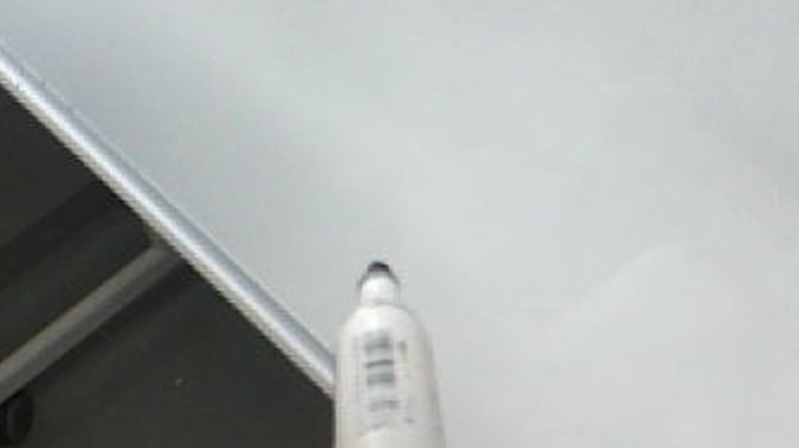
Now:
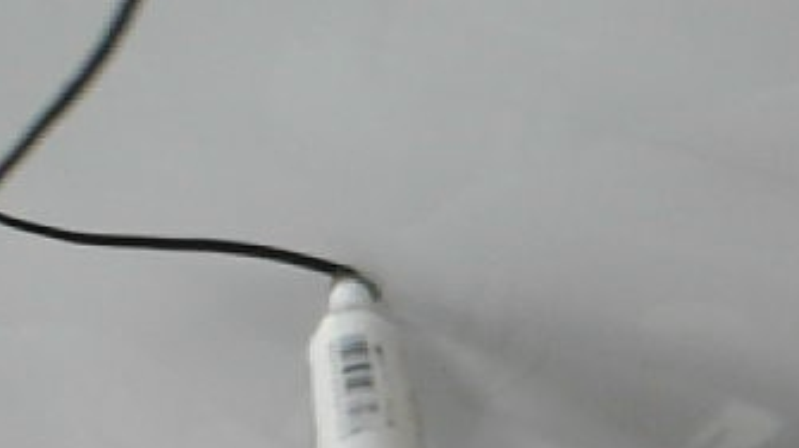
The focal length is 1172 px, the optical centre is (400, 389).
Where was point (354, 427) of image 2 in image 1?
moved
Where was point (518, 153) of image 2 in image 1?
out of view
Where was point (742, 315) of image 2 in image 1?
out of view
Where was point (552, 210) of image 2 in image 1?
out of view
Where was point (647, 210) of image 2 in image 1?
out of view
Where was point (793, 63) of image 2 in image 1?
out of view
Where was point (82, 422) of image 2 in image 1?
out of view
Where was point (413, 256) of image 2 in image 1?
out of view
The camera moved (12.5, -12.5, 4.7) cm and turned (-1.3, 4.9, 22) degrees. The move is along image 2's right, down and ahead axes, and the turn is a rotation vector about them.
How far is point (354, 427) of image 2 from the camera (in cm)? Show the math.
Match in image 1: it moved, so can't triangulate
Depth by eye: about 14.2 cm
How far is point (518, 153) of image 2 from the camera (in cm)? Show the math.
Match in image 1: out of view, so can't triangulate
Depth by eye: about 17.0 cm
